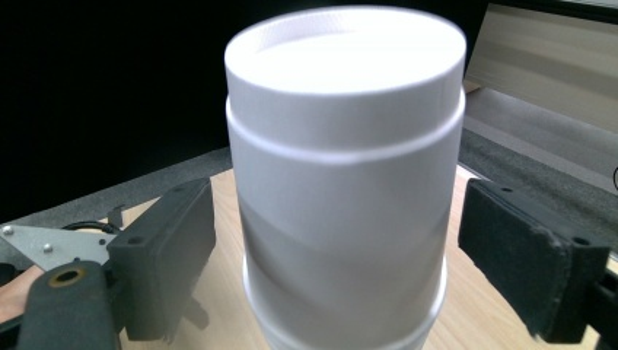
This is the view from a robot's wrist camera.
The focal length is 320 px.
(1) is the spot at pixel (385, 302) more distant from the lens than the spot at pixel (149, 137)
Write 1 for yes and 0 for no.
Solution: 0
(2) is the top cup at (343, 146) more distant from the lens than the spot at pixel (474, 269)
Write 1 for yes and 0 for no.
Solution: 0
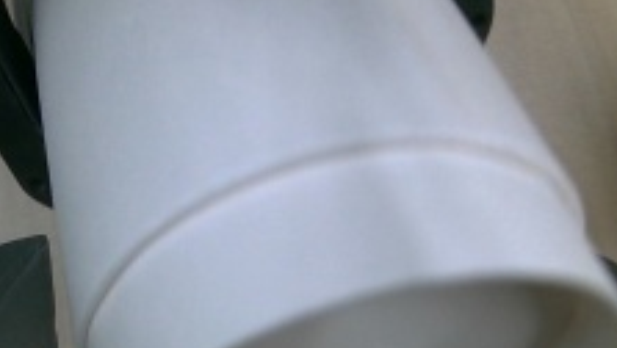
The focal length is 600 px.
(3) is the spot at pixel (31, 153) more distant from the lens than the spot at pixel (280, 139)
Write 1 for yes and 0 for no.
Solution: 1
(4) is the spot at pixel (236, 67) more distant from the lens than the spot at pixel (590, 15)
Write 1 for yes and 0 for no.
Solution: 0
